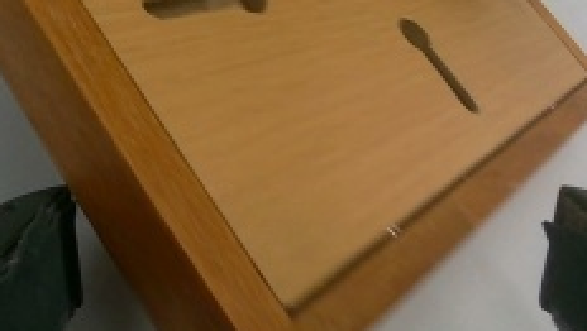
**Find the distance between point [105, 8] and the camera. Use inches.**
3in

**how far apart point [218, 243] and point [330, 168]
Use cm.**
3cm

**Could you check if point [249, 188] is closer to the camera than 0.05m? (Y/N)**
N

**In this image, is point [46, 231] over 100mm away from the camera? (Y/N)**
N

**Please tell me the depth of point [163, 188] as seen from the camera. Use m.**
0.08m

